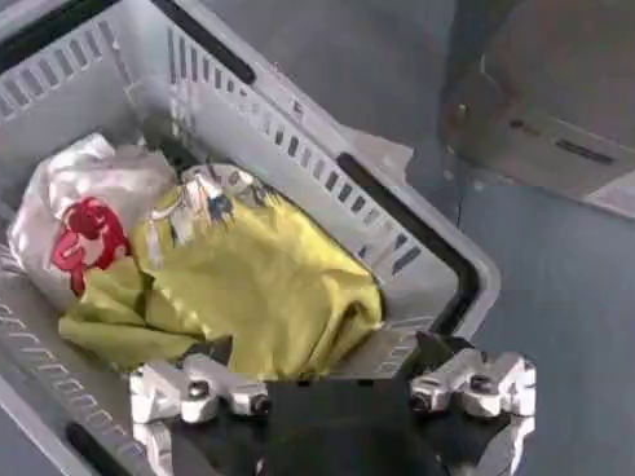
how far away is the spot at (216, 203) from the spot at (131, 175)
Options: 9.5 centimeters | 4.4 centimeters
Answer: 9.5 centimeters
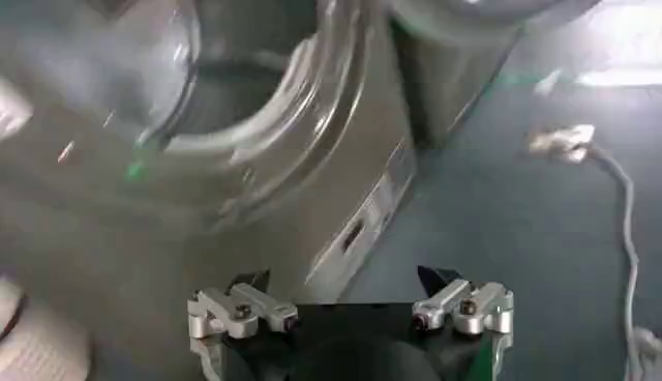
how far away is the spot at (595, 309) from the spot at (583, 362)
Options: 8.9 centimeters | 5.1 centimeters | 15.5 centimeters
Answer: 8.9 centimeters
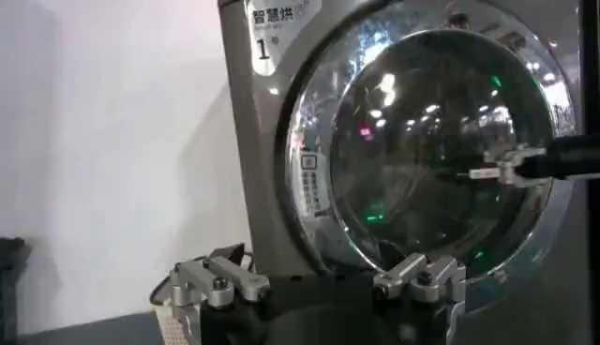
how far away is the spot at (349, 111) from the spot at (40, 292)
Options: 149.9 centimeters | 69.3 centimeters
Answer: 149.9 centimeters
